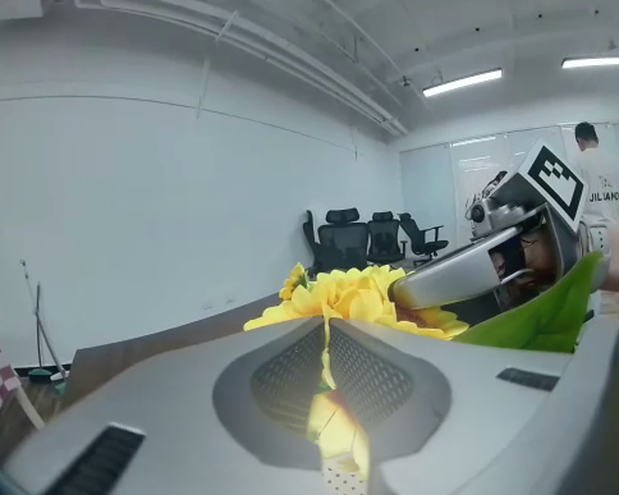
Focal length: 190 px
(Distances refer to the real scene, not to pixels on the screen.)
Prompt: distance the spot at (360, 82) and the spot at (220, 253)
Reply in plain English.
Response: It's about 3.31 m.

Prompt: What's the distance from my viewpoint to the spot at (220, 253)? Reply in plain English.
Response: Its depth is about 1.63 m.

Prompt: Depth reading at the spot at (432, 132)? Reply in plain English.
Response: 2.76 m.

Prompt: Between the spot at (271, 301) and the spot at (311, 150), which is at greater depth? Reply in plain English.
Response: The spot at (311, 150), I'd say.

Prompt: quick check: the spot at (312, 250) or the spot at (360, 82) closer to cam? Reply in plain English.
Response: The spot at (312, 250).

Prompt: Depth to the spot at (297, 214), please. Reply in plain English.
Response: I'd say 2.11 m.

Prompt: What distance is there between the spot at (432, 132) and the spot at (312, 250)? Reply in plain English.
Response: Approximately 3.18 m.

